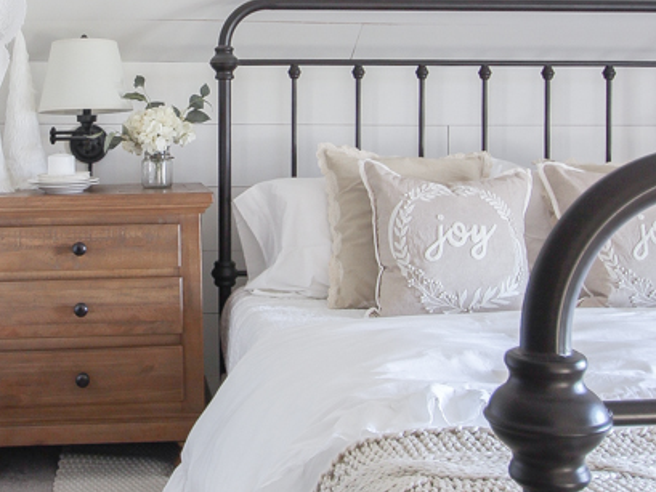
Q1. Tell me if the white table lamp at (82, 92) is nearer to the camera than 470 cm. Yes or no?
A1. Yes

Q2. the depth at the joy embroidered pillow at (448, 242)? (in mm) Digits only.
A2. 2630

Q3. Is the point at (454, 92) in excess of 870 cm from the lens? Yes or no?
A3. No

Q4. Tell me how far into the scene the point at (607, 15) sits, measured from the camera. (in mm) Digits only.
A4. 3467

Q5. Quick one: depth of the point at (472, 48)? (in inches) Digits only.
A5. 139.3

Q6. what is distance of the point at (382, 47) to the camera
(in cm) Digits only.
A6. 351.2

